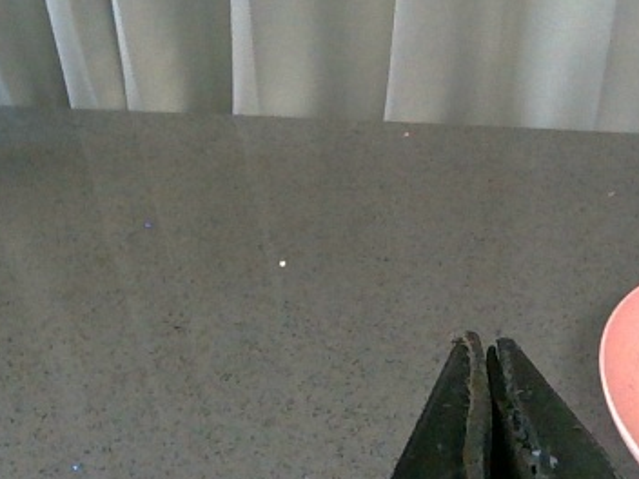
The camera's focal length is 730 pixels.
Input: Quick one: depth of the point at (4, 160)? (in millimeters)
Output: The point at (4, 160) sits about 716 mm away.
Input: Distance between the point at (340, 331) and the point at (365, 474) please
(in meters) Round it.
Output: It's about 0.11 m.
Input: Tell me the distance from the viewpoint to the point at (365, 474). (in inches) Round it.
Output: Depth: 15 in.
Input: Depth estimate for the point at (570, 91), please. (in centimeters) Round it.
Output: 67 cm, roughly.
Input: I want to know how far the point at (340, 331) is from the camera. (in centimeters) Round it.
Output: About 47 cm from the camera.
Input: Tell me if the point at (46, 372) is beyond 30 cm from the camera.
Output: Yes
